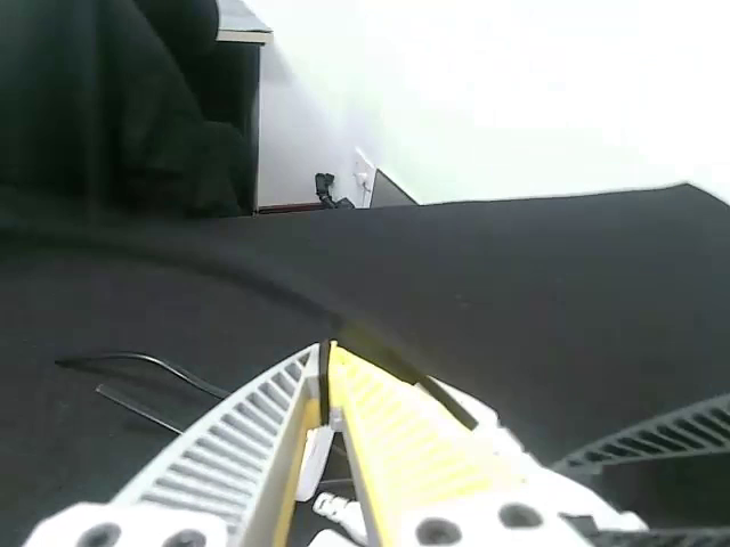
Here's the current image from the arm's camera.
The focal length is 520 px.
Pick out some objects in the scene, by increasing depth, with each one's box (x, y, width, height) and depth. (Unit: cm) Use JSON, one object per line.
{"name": "white cable connector", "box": [313, 492, 54, 53], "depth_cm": 24.9}
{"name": "thin metal rod", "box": [96, 384, 88, 50], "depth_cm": 30.0}
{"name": "black cable", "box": [56, 351, 174, 49], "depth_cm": 32.2}
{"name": "black cable", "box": [0, 218, 478, 212], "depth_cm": 44.5}

